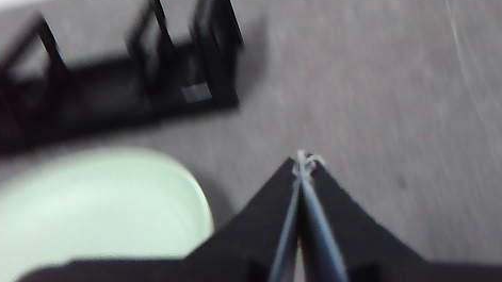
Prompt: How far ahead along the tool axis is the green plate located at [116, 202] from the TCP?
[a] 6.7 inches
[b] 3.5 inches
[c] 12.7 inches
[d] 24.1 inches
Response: a

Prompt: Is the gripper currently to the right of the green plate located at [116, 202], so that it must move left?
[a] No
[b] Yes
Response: b

